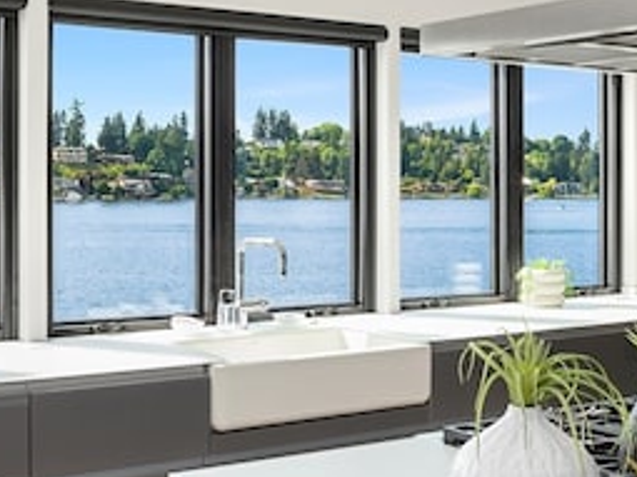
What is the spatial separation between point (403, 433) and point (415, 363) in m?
0.26

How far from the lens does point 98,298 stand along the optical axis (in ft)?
14.0

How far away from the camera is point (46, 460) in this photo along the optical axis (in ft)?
11.1

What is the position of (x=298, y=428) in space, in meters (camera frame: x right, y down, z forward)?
(-0.07, 0.65, 3.84)

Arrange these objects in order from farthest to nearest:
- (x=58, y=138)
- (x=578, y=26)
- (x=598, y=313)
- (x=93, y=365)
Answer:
(x=598, y=313), (x=58, y=138), (x=93, y=365), (x=578, y=26)

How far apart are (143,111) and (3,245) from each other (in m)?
0.78

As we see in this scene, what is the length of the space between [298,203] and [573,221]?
1.67 m

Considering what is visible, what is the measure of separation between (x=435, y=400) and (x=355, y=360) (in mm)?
416

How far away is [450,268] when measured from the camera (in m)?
5.24

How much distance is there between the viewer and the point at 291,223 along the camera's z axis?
4732 mm

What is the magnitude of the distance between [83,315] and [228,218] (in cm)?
72

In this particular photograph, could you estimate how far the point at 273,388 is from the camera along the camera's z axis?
12.3ft

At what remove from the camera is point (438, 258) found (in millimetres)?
5203

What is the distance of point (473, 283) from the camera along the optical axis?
532cm

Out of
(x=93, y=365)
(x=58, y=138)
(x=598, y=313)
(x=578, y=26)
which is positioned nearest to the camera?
(x=578, y=26)

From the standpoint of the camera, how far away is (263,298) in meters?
4.51

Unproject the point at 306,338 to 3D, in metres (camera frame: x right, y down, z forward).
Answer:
(-0.05, 0.39, 4.35)

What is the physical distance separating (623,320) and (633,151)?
133 centimetres

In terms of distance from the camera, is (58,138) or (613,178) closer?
(58,138)

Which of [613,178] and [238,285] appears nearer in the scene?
[238,285]

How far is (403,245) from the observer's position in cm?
505

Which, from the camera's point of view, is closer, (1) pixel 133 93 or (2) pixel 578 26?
(2) pixel 578 26

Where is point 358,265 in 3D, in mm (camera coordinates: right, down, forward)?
(176, 120, 4922)
